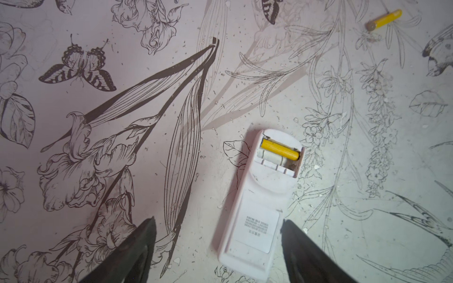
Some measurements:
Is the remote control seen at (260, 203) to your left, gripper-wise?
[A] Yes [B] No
[B]
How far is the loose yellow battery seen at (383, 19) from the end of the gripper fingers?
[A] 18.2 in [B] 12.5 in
[B]
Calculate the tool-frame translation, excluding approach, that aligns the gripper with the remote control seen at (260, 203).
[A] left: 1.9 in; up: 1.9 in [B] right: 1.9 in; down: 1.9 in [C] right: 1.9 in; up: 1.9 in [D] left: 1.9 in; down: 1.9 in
[B]
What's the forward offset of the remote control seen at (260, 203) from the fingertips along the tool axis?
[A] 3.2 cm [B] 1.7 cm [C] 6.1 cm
[C]
